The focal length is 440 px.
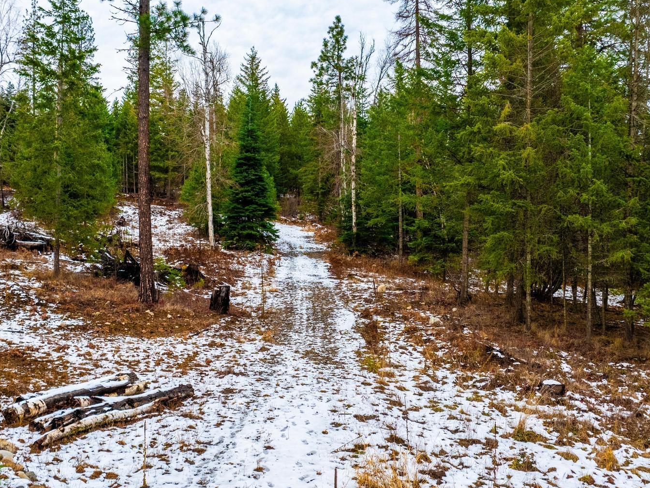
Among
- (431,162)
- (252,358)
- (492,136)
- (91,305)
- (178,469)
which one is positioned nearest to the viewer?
(178,469)

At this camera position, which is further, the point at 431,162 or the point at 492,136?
the point at 431,162

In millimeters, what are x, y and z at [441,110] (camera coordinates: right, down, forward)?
(4245, -4920, 17680)

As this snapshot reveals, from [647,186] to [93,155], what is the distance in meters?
18.0

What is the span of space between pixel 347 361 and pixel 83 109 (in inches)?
550

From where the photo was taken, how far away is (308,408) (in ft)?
26.8

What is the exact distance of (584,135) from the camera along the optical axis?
14665 millimetres

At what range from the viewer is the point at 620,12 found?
52.7 ft

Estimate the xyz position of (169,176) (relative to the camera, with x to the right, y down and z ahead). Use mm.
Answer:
(-14612, -6164, 40217)

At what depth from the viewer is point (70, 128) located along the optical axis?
1527cm

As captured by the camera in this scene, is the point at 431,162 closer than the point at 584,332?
No

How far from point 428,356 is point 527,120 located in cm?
774

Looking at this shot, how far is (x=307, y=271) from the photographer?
2422 centimetres

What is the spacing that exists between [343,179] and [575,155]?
1900 cm

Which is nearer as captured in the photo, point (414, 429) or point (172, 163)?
point (414, 429)

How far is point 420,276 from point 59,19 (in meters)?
20.8

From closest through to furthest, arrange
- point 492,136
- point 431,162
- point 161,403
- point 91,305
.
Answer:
point 161,403
point 91,305
point 492,136
point 431,162

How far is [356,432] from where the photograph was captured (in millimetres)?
7343

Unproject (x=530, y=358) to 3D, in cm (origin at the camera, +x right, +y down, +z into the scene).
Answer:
(539, 312, 1223)

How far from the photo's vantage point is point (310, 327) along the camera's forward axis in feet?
47.7

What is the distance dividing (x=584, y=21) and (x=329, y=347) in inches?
591

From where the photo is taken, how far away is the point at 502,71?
14.6 meters

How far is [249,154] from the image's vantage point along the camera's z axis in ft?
87.6
